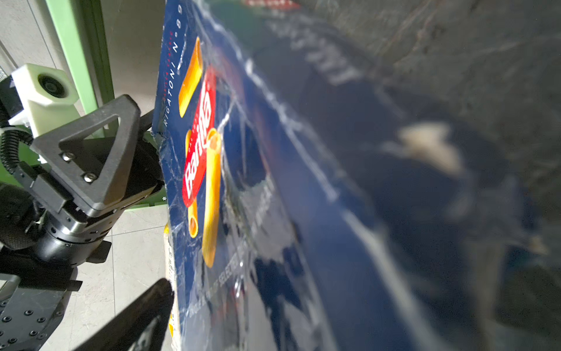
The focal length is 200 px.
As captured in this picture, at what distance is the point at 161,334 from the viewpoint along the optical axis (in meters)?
0.083

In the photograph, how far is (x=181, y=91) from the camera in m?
0.148

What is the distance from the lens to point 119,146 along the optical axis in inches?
5.77

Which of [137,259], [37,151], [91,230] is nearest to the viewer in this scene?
[37,151]

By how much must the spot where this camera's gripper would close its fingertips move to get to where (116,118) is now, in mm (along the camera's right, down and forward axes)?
(-111, -90, 52)

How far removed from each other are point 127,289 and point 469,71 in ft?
3.003

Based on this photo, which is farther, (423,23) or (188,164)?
(188,164)

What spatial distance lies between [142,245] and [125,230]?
81 mm

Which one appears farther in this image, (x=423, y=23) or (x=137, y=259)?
(x=137, y=259)

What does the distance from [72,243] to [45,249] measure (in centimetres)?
2.8

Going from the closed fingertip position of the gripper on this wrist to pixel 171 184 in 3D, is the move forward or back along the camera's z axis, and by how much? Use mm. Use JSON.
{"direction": "forward", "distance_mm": 78}

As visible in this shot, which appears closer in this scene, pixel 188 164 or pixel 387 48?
pixel 387 48

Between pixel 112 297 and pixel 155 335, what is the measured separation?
2.650ft

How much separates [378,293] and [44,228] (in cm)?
28.9

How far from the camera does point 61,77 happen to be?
188mm

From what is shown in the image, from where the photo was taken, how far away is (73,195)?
0.492 ft

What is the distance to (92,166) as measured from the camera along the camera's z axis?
15.1 cm

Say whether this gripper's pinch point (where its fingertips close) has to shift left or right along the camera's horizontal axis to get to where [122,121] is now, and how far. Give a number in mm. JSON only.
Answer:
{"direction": "left", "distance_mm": 106}

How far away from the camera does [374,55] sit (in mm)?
87

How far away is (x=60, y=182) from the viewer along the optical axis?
14.8 cm

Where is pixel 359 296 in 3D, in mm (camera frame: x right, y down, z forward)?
(31, 38, 66)

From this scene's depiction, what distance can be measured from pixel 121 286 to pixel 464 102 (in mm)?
913

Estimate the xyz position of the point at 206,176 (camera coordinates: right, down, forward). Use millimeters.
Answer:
(-40, 1, 126)

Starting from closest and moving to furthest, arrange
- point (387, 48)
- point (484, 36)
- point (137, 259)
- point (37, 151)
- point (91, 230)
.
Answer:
point (484, 36) < point (387, 48) < point (37, 151) < point (91, 230) < point (137, 259)

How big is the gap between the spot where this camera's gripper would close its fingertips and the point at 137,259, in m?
0.817

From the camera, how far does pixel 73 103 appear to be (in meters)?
0.191

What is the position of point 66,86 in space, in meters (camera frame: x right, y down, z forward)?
(-0.195, -0.081, 0.190)
